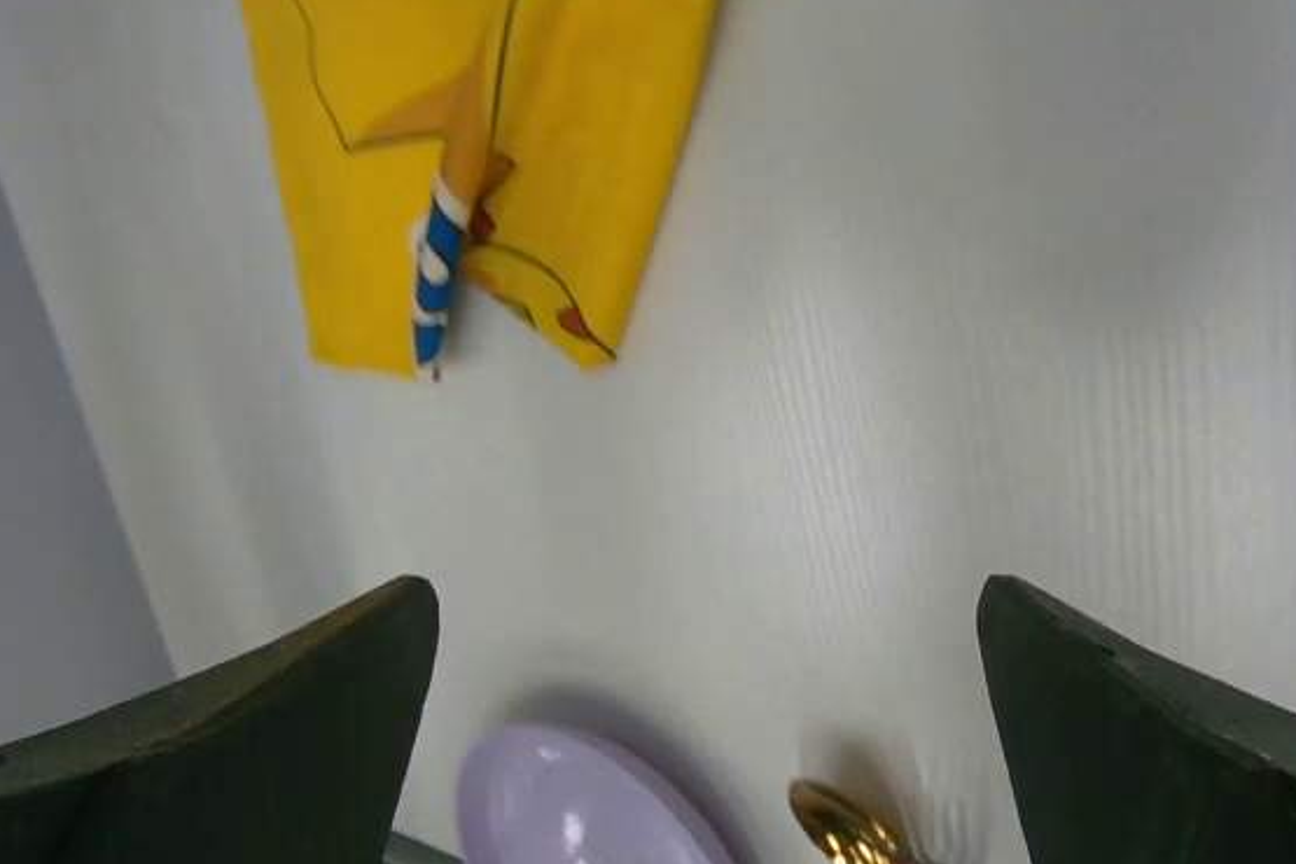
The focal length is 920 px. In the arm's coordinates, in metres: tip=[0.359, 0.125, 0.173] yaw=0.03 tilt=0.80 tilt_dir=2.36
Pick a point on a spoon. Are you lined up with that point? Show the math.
Spoon: at (846, 832)
Spot straight below the gripper: (1017, 396)
Offset right in the picture ≈ -0.042 m
Offset up in the picture ≈ -0.174 m
Picture right, in the arm's axes = (cos(yaw), sin(yaw)) = (cos(0.03), sin(0.03)) = (1.000, 0.030)
Picture up, in the arm's axes = (-sin(yaw), cos(yaw)) = (-0.030, 1.000)
Move = offset right × picture right + offset up × picture up = -0.042 × (1.000, 0.030) + (-0.174) × (-0.030, 1.000) = (-0.037, -0.175) m
Goal = tip + move = (0.359, 0.125) + (-0.037, -0.175) = (0.322, -0.050) m
Length of the move = √((-0.037)² + (-0.175)²) = 0.179 m
Lined up (within 0.02 m)? 0.179 ≥ 0.02, so no
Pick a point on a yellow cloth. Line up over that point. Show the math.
Yellow cloth: at (580, 1)
Spot straight below the gripper: (1017, 396)
Offset right in the picture ≈ -0.152 m
Offset up in the picture ≈ 0.116 m
Picture right, in the arm's axes = (cos(yaw), sin(yaw)) = (cos(0.03), sin(0.03)) = (1.000, 0.030)
Picture up, in the arm's axes = (-sin(yaw), cos(yaw)) = (-0.030, 1.000)
Move = offset right × picture right + offset up × picture up = -0.152 × (1.000, 0.030) + 0.116 × (-0.030, 1.000) = (-0.155, 0.111) m
Goal = tip + move = (0.359, 0.125) + (-0.155, 0.111) = (0.204, 0.236) m
Length of the move = √((-0.155)² + 0.111²) = 0.191 m
Lined up before the move (within 0.02 m)? 0.191 ≥ 0.02, so no
